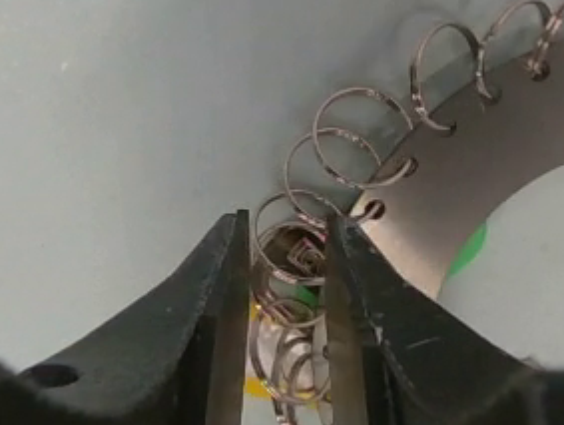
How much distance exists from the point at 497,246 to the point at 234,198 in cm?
6.2

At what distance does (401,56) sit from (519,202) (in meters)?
0.045

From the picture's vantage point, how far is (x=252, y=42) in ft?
0.528

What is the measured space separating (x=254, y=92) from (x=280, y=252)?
1.44 inches

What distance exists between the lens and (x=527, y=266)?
0.185m

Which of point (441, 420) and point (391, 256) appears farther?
point (391, 256)

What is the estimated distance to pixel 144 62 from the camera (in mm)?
161

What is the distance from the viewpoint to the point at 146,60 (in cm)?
16.1

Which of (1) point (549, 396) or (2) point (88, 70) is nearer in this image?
(1) point (549, 396)

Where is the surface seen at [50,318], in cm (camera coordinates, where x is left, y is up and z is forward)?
(5.3, -2.4, 18.1)

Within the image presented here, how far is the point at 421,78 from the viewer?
0.166m

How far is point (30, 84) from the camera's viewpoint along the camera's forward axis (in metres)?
0.161

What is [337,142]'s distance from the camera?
0.170m

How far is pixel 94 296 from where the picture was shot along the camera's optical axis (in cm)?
18.0

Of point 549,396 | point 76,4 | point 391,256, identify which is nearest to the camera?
point 549,396

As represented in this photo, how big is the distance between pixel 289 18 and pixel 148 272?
0.065 metres

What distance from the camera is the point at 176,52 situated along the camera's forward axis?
0.161m

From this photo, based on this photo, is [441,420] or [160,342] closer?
[441,420]

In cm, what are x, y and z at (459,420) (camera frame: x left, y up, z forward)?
(-0.9, -1.1, 4.2)

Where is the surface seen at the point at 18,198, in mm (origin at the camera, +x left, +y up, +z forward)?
(57, 3, 170)

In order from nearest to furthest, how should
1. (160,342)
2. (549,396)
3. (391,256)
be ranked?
(549,396), (160,342), (391,256)

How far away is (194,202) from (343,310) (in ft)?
0.241
